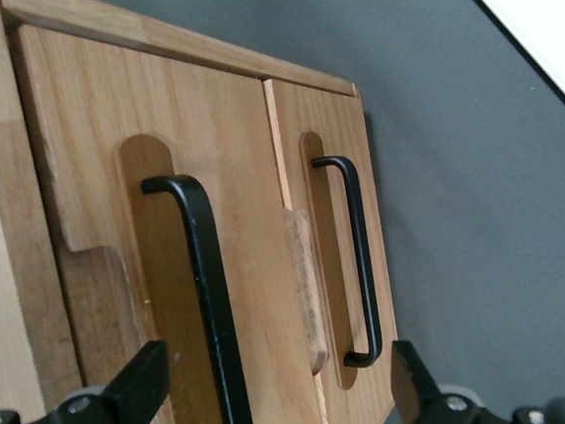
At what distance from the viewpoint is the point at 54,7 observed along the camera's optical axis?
15.0 centimetres

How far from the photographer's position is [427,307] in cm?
40.8

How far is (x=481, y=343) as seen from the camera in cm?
38.1

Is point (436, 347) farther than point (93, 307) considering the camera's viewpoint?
Yes

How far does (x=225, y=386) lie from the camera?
0.529 ft

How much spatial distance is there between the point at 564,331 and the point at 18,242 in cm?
41.8

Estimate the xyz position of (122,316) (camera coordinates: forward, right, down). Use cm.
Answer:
(16.0, -6.6, 4.3)

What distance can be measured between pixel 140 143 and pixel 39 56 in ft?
0.155

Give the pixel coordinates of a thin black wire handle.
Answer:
[201, 306]

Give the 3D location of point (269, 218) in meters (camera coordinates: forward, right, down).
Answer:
(0.246, -0.008, 0.004)

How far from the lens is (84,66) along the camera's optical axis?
157 millimetres

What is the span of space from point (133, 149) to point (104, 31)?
0.051 meters

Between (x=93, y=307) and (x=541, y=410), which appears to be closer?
(x=541, y=410)

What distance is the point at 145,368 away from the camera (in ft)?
0.401

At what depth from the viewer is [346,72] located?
0.415 meters

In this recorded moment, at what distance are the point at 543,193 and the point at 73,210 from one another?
361 millimetres

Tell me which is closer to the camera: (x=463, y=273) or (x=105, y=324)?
(x=105, y=324)

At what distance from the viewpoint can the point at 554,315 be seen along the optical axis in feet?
1.108
